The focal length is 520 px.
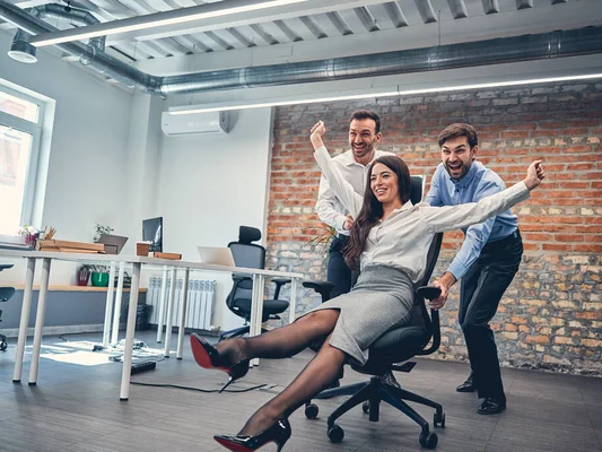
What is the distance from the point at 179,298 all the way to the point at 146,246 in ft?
12.2

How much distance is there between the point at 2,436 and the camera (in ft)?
5.99

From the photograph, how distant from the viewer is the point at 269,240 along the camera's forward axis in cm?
613

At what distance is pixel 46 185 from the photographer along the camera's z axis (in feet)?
19.0

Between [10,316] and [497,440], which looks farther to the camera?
[10,316]

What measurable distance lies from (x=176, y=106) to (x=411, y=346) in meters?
5.15

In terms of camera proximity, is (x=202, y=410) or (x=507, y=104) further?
(x=507, y=104)

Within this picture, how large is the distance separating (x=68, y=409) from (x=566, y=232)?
445 cm

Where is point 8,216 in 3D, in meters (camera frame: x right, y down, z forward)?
(-3.17, -0.10, 5.65)

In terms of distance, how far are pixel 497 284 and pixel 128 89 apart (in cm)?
567

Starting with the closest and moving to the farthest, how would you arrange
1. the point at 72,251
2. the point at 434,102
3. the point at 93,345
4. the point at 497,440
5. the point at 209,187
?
the point at 497,440 < the point at 72,251 < the point at 93,345 < the point at 434,102 < the point at 209,187

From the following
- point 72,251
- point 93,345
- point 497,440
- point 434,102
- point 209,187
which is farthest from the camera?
point 209,187

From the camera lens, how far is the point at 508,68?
5223 millimetres

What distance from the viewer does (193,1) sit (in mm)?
5158

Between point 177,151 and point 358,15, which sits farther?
point 177,151

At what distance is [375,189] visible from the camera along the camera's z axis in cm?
229

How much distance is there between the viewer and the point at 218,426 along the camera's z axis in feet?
7.09

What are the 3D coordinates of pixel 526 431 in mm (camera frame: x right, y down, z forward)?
(1066, 967, 2414)

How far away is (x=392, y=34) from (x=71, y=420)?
481 cm

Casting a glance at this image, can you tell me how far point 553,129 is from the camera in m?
5.02

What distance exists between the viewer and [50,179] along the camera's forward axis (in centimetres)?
583

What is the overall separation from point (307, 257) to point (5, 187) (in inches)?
132

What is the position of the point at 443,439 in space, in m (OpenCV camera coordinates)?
(0.60, 0.90, 2.18)
